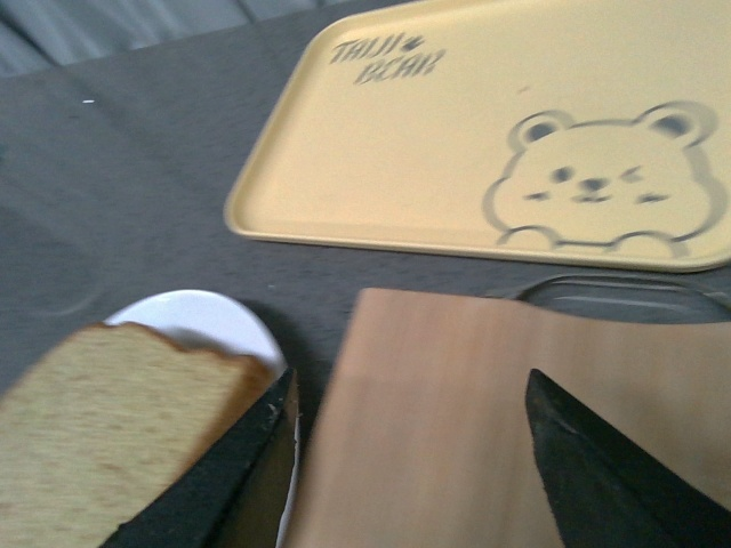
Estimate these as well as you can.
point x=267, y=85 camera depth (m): 0.412
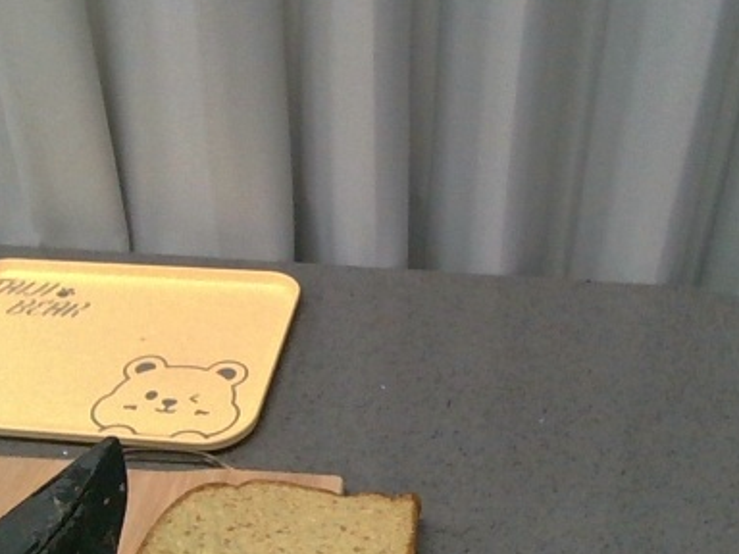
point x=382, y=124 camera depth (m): 0.665
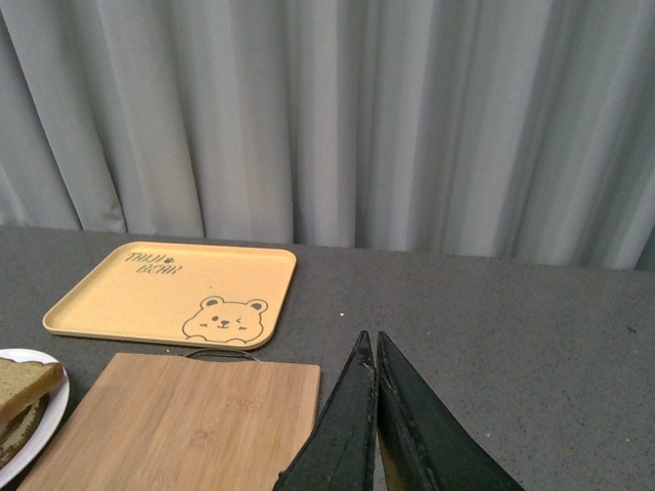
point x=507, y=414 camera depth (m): 0.415
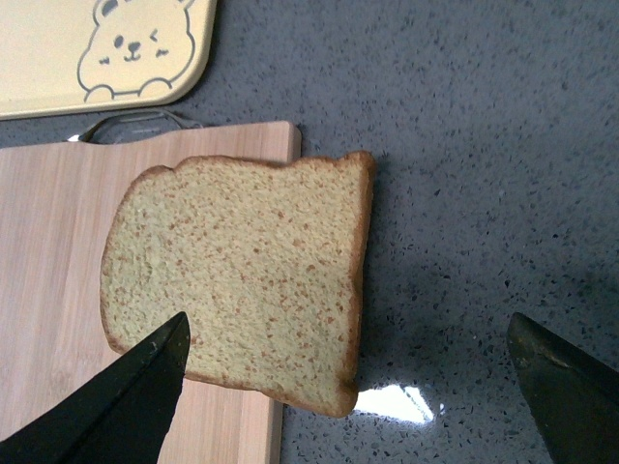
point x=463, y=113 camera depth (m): 0.185
